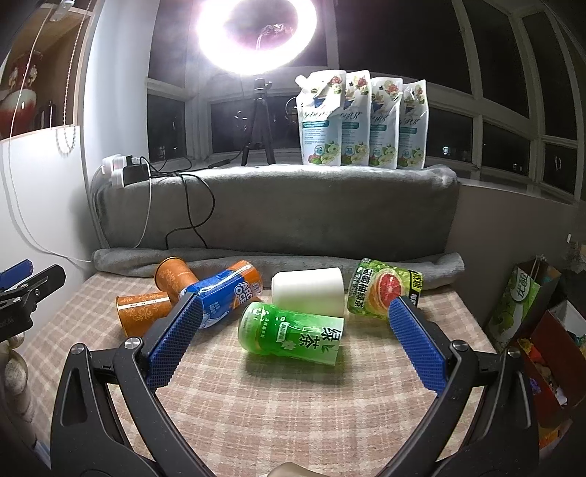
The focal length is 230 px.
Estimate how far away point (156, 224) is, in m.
0.420
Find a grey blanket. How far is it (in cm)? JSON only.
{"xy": [440, 270], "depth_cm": 33.4}
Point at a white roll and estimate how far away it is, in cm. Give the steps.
Position in the image: (316, 292)
Endpoints: (271, 292), (344, 292)
Apparent size = 344 - 271 = 73 px
Real size: about 9.5 cm
Distance from the camera = focal length * real size / apparent size = 230 * 9.5 / 73 = 29.9 cm
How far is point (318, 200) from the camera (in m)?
0.375
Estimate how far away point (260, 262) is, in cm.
38.4
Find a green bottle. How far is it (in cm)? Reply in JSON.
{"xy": [267, 330], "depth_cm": 22.9}
